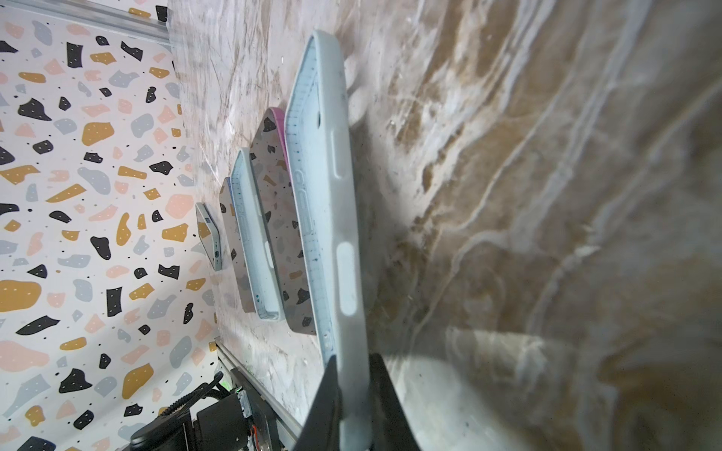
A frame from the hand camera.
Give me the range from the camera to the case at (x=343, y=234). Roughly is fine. 3 inches.
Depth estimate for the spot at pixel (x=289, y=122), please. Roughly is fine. 6 inches.
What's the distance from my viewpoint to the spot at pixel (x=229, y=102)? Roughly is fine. 11 inches.
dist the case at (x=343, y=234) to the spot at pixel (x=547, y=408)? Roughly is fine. 3 inches.
